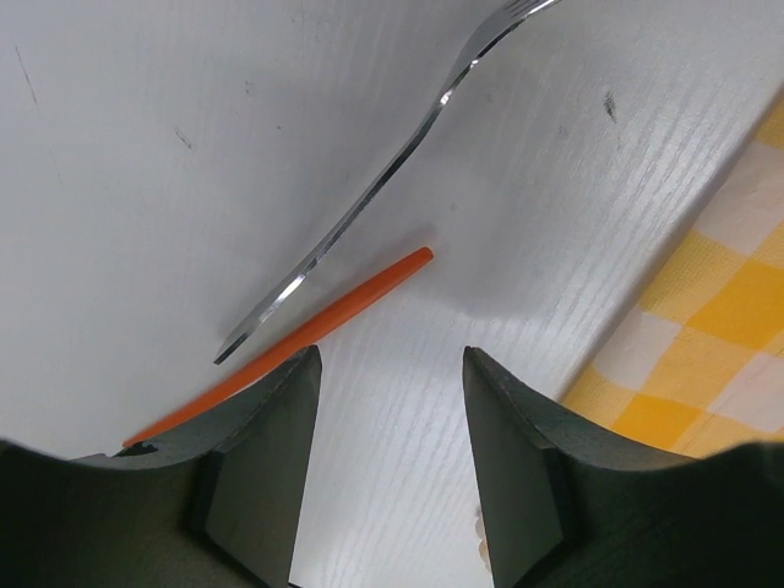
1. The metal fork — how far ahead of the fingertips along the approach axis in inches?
1.9 inches.
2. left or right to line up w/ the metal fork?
Right.
